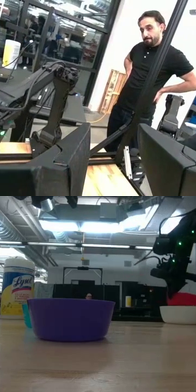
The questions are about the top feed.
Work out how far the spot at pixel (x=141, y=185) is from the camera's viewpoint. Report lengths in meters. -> 0.801 meters, roughly.
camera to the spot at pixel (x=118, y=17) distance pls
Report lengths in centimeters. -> 344.8 centimeters or so.
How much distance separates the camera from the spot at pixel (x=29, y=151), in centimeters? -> About 77.2 centimeters from the camera.
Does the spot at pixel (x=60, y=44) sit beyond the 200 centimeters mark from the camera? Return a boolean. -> true
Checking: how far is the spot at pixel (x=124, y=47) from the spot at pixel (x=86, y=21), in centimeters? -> Around 92.3 centimeters, point to point.
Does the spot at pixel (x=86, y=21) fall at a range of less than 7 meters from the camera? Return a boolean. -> true
